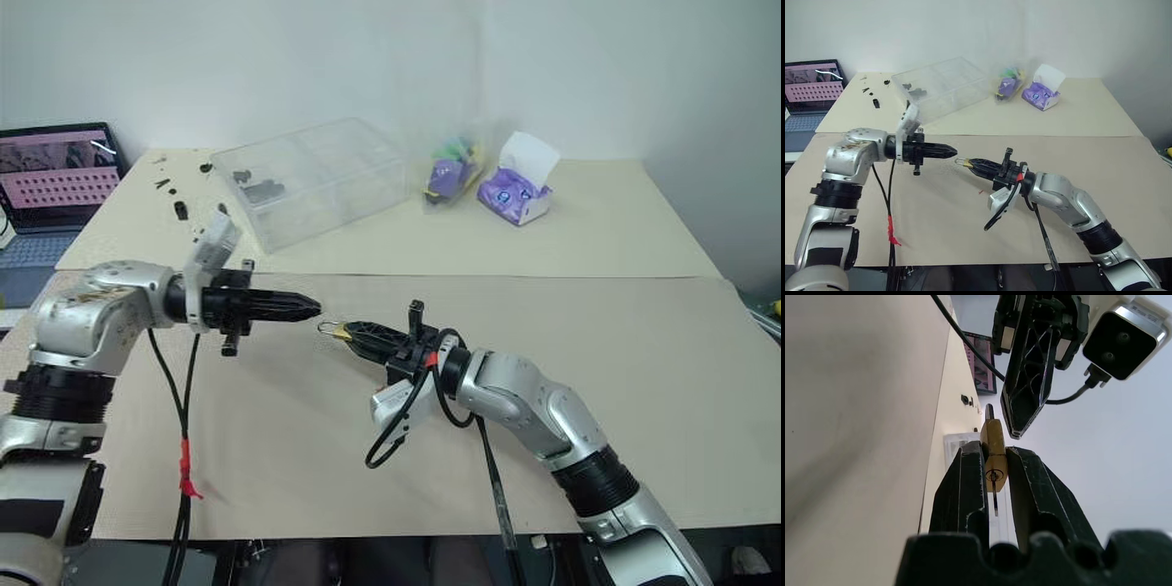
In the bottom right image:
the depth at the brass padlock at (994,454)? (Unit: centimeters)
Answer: The camera is 9.7 cm from the brass padlock at (994,454).
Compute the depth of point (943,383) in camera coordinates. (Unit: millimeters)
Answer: 480 mm or so.
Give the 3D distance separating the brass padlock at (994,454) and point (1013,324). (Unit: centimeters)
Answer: Straight line: 9.5 cm.
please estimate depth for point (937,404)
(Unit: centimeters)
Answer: Point (937,404) sits about 43.6 cm away.
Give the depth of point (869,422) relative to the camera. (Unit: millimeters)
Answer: Point (869,422) sits about 228 mm away.
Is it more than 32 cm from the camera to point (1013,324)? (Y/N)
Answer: N
